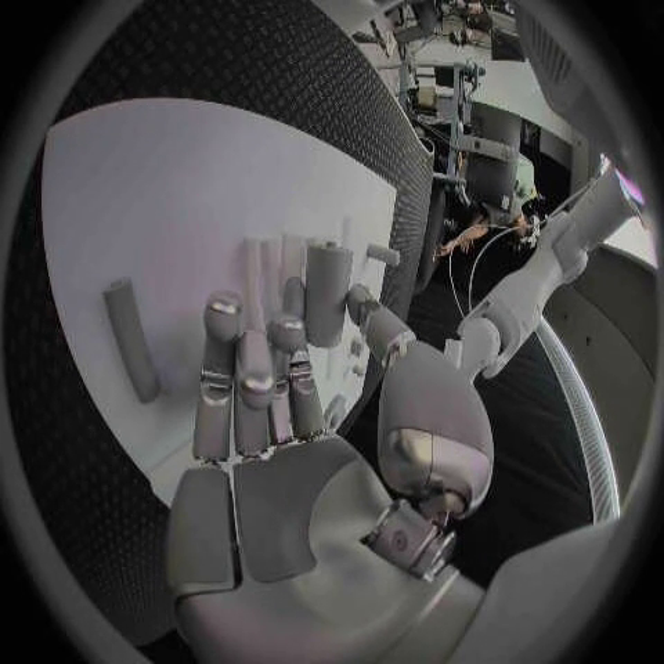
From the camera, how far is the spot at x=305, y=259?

13.3 centimetres

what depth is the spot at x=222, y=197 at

8.4 centimetres

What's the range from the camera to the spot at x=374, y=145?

18.8 centimetres

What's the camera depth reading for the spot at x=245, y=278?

11.4 centimetres

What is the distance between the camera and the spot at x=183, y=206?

6.9 centimetres

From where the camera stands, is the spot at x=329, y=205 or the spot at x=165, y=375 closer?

the spot at x=165, y=375

